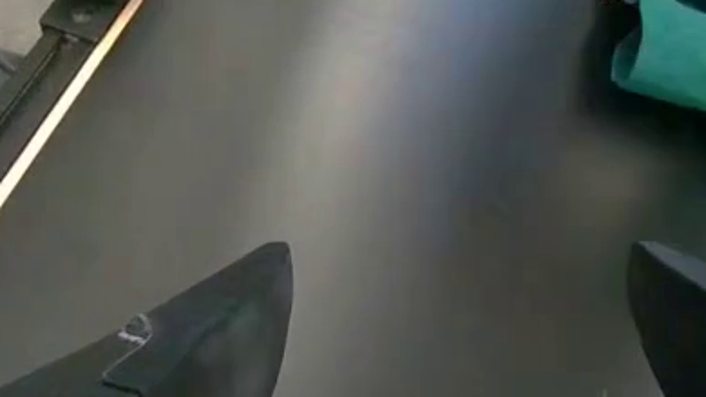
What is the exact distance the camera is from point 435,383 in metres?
0.23

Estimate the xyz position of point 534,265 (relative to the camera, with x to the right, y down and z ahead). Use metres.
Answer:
(0.083, 0.031, 0.263)

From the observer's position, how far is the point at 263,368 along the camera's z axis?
0.09m

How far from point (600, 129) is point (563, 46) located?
57 millimetres

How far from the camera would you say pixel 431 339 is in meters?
0.24

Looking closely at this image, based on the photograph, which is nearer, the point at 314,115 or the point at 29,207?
the point at 29,207

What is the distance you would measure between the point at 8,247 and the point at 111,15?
109 millimetres

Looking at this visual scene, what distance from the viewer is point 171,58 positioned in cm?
27.2

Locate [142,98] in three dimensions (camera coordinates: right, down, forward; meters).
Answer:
(-0.089, -0.043, 0.261)

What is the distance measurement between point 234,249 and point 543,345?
135 mm

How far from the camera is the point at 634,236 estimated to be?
0.28 m

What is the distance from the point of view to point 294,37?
0.956ft

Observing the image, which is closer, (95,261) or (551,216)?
(95,261)

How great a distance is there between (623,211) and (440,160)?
0.325ft

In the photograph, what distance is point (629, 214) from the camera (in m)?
0.29

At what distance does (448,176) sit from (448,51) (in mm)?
76

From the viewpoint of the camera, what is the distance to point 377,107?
0.930 ft

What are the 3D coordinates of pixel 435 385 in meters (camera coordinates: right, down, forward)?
(0.033, 0.073, 0.232)

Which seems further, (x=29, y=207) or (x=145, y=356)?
(x=29, y=207)

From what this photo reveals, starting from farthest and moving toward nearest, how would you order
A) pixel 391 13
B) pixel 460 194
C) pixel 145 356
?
1. pixel 391 13
2. pixel 460 194
3. pixel 145 356

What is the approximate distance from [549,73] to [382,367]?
18.7 centimetres

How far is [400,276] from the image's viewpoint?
0.25m

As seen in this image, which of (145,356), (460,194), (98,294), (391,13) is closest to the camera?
(145,356)
